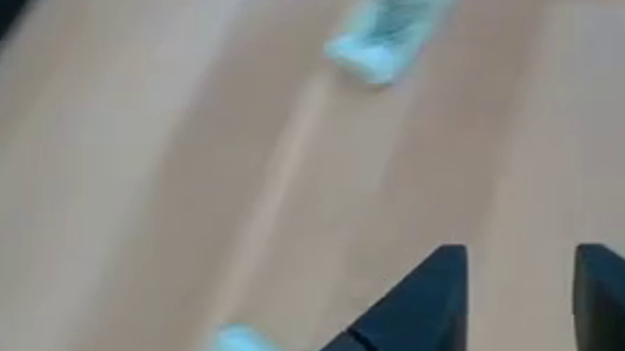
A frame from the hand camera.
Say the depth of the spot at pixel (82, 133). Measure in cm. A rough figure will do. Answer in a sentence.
Seen from the camera, the spot at pixel (82, 133) lies at a depth of 33 centimetres.
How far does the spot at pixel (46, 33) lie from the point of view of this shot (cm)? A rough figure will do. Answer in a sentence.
The distance between the lens and the spot at pixel (46, 33) is 36 centimetres.
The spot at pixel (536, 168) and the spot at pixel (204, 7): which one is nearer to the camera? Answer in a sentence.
Measured from the camera, the closer of the spot at pixel (536, 168) and the spot at pixel (204, 7) is the spot at pixel (536, 168).
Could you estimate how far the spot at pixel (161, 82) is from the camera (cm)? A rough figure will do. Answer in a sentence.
The spot at pixel (161, 82) appears at a camera distance of 34 centimetres.
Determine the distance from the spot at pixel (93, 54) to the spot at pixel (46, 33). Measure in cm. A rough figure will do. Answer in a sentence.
The straight-line distance between the spot at pixel (93, 54) and the spot at pixel (46, 33) is 3 centimetres.
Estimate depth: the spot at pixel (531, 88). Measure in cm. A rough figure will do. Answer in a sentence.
The spot at pixel (531, 88) lies at roughly 30 centimetres from the camera.
